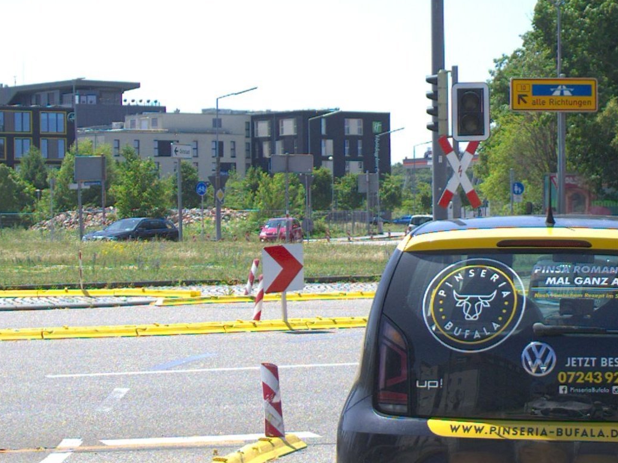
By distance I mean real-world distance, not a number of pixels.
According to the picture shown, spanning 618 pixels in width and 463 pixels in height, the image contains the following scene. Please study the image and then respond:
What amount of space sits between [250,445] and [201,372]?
180 inches

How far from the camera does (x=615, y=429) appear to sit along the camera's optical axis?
746cm

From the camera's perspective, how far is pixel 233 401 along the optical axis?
612 inches

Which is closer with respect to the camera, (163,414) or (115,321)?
(163,414)

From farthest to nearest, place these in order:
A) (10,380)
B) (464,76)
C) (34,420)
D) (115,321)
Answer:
(464,76) > (115,321) > (10,380) > (34,420)

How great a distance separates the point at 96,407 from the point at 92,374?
7.93 feet

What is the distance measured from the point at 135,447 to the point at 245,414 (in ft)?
5.89

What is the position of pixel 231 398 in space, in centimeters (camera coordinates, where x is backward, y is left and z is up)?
(-1562, 59, -126)

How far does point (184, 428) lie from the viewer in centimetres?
1394

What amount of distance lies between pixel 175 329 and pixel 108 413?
6827 millimetres

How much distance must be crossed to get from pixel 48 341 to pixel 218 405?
6.03 metres

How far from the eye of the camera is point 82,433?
13.6 meters

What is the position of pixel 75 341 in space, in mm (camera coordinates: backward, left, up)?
(-20805, 2366, -1111)

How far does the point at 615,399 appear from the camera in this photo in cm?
743

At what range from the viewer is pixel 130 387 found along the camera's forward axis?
16429 millimetres

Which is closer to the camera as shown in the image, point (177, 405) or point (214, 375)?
point (177, 405)

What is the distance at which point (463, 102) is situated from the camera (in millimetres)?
35522

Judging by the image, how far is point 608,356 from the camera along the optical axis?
24.4 feet

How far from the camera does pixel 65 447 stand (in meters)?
12.9

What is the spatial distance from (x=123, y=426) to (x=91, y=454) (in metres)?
1.43

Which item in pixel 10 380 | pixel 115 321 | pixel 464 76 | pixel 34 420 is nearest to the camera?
pixel 34 420

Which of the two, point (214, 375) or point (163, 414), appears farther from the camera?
point (214, 375)

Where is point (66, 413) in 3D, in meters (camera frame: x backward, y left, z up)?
(-14.66, 1.74, -1.29)
